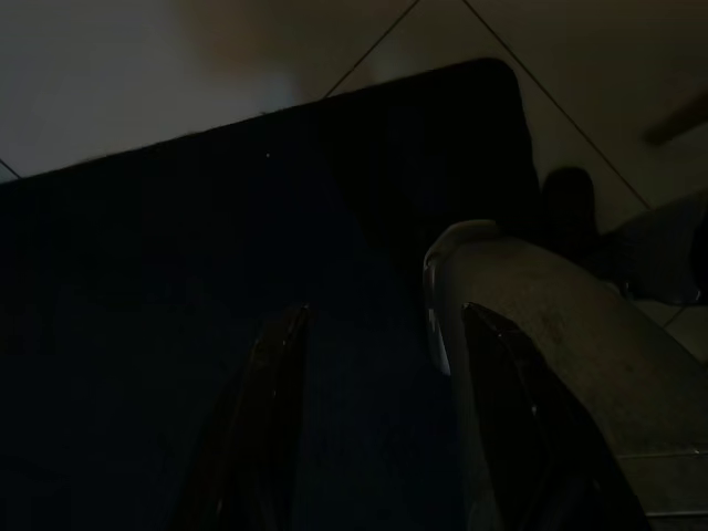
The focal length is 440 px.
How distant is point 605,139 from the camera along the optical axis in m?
0.602

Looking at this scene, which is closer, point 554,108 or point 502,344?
point 502,344

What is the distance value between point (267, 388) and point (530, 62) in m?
0.630

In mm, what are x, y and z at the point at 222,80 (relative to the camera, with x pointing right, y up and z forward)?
(-168, 239, 565)

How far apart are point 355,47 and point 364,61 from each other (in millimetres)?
21

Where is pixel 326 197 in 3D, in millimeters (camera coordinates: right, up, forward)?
(-37, 94, 603)

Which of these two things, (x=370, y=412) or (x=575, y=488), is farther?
(x=370, y=412)

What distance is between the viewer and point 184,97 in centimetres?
56.7

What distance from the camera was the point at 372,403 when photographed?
2.081ft

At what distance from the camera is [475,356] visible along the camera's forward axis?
10.5 cm

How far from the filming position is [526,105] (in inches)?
23.25

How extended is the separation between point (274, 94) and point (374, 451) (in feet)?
1.694

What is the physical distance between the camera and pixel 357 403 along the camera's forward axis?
633 mm

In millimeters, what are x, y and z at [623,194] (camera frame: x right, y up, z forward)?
(378, 102, 616)

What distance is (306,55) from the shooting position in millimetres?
566

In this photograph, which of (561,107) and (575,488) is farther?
(561,107)

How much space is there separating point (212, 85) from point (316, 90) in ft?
0.437

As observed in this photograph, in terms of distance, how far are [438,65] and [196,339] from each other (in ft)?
1.646

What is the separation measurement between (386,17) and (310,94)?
0.137 m

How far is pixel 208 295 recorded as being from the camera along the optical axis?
24.51 inches

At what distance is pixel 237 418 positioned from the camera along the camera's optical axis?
7.0cm
